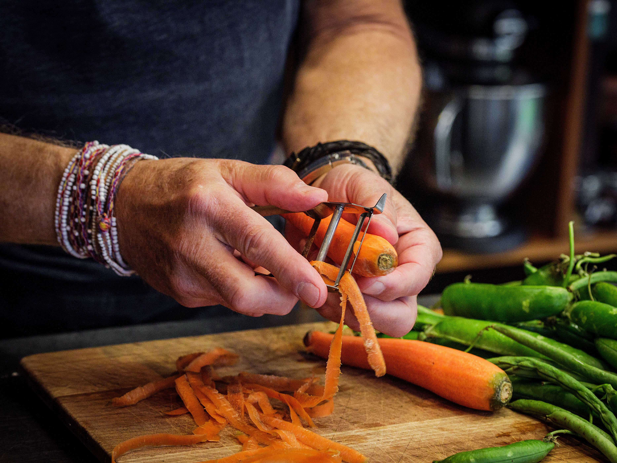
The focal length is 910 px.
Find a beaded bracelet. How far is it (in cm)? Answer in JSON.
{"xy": [94, 202], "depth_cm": 58.5}
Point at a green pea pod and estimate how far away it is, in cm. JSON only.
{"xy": [504, 302], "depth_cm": 66.4}
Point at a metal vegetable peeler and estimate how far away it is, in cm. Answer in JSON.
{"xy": [331, 228], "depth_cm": 56.2}
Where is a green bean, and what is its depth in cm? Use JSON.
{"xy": [551, 346], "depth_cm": 61.2}
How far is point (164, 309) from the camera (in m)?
0.811
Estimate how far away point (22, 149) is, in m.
0.620
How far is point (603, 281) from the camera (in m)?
0.676
